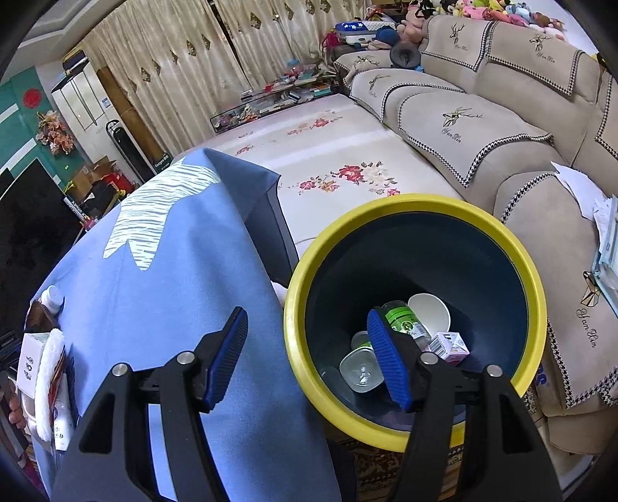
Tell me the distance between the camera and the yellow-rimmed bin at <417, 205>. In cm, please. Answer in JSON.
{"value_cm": 22.7}
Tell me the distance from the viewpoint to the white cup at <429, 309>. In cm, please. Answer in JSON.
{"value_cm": 31.2}
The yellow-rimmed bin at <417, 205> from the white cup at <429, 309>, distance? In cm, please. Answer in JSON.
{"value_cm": 17.2}
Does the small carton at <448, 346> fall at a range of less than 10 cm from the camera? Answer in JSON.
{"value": false}
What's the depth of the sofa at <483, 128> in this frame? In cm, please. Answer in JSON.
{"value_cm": 58.6}
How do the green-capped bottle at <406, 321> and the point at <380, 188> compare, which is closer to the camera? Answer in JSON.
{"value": "green-capped bottle at <406, 321>"}
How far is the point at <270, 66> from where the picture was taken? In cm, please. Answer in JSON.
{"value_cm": 198.6}
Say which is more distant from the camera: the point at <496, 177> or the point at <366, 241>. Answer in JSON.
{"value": "point at <496, 177>"}
